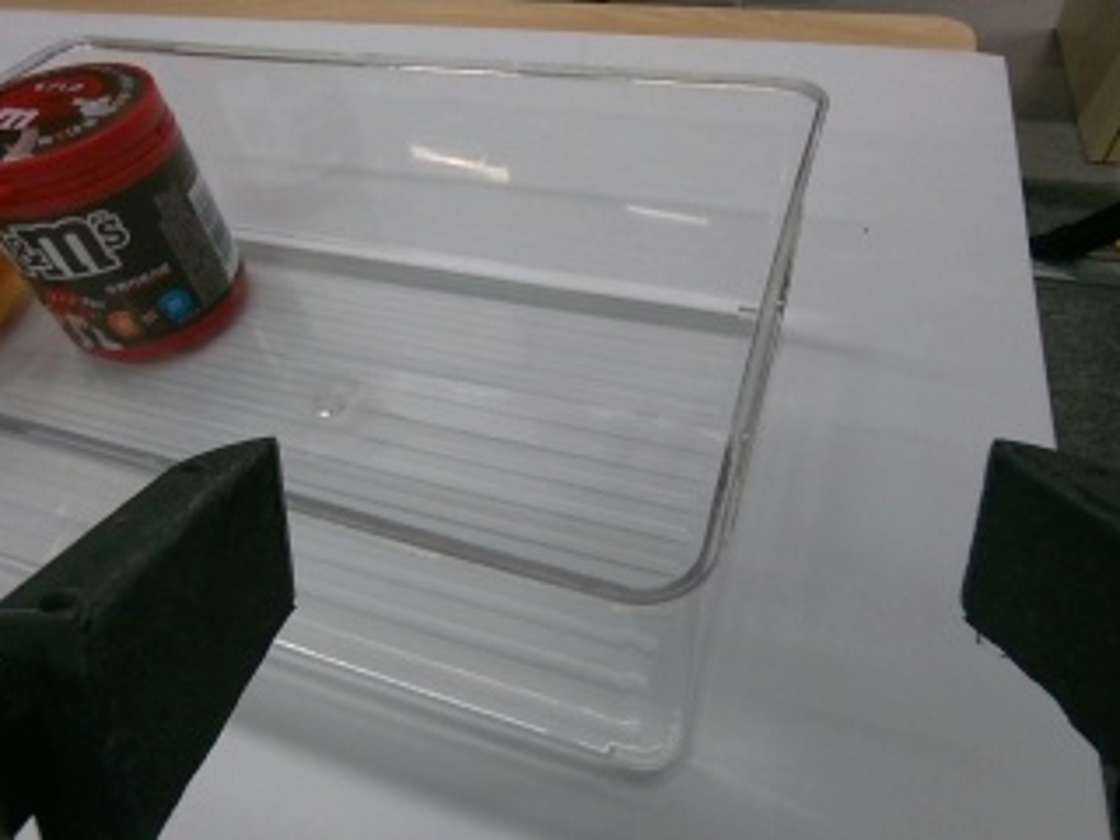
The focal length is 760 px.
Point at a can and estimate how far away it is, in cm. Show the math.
Pixel: (89, 211)
Opposite edges: (13, 261), (194, 162)
Apparent size = √((194 − 13)² + (261 − 162)²) = 206 px
Physical size ≈ 6.0 cm
Distance = focal length × physical size / apparent size = 760 × 6.0 / 206 = 22.1 cm
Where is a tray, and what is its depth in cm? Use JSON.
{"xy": [764, 316], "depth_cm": 24.6}
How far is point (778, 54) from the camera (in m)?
0.377
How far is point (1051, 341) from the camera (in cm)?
108.5
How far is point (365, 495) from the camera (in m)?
0.215
